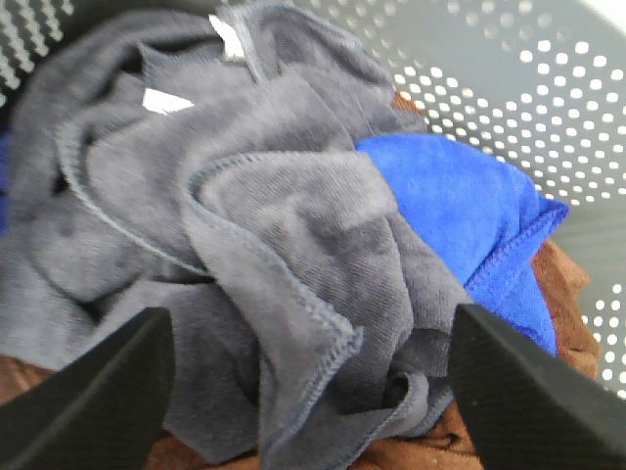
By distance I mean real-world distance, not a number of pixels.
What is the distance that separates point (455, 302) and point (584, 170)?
123 millimetres

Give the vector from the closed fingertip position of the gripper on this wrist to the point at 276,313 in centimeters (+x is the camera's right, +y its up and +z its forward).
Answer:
(-1.1, 0.0, 3.0)

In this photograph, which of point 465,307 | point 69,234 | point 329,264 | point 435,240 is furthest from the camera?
point 435,240

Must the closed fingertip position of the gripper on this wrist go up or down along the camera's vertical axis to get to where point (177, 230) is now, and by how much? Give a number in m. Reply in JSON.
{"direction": "up", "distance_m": 0.025}

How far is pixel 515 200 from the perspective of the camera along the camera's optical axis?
0.258 meters

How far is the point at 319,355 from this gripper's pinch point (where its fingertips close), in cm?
0.9

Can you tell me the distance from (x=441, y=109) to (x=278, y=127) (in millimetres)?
114

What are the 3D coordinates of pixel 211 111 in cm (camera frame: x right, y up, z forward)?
(-4.1, 4.2, 20.1)

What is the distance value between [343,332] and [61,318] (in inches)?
4.12

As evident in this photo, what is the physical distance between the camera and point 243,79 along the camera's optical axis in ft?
0.769

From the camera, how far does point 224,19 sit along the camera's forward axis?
0.749ft

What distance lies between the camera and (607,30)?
0.190m

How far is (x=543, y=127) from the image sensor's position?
254 mm

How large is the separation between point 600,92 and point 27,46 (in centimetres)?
25.3

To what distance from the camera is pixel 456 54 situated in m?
0.232

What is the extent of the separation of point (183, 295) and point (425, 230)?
0.127 m

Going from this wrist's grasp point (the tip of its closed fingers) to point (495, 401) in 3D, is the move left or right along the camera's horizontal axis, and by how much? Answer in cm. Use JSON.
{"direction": "right", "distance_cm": 3.7}

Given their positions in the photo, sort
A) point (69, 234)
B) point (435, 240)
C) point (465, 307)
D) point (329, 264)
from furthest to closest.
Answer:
1. point (435, 240)
2. point (329, 264)
3. point (69, 234)
4. point (465, 307)

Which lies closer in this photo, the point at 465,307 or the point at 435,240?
the point at 465,307

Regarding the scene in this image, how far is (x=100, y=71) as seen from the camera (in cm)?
21.4

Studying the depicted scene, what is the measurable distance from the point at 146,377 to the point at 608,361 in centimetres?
27.7

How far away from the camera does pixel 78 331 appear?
6.69 inches

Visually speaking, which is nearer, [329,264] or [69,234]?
[69,234]

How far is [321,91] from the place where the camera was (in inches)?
8.98

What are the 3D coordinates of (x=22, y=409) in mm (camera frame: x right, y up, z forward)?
(-44, -30, 74)

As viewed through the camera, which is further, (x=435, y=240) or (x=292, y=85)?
(x=435, y=240)

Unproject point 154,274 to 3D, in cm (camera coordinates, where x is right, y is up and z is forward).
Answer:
(-6.0, -2.3, 18.4)
